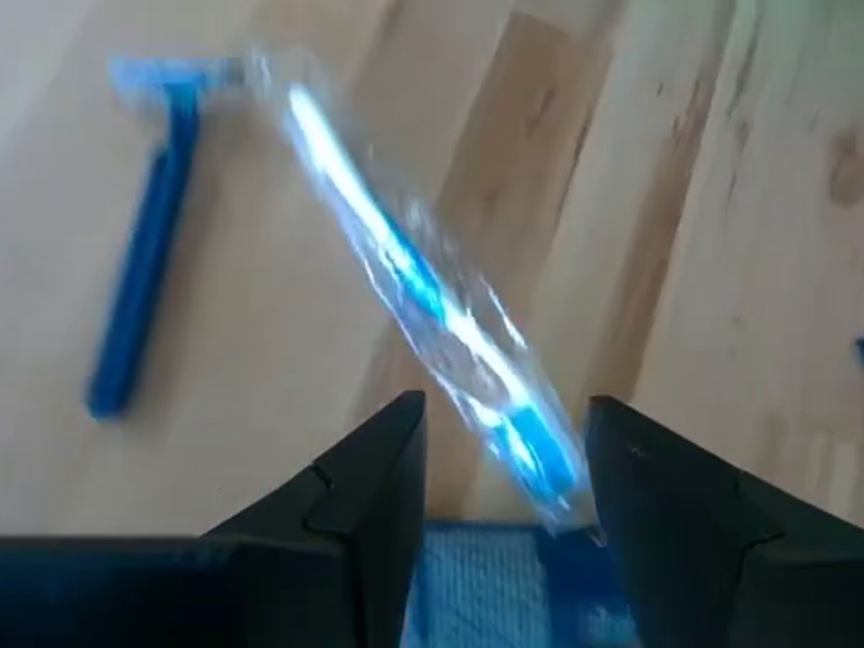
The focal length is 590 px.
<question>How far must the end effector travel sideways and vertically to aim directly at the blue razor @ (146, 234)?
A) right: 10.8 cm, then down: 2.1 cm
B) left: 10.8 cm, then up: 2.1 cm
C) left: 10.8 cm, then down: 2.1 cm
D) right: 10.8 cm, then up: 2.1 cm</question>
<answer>B) left: 10.8 cm, then up: 2.1 cm</answer>
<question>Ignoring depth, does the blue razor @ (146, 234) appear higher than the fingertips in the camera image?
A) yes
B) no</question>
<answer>A) yes</answer>
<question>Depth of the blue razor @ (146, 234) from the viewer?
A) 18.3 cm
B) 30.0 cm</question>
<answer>A) 18.3 cm</answer>
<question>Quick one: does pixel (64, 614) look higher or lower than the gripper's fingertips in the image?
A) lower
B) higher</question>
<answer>A) lower</answer>
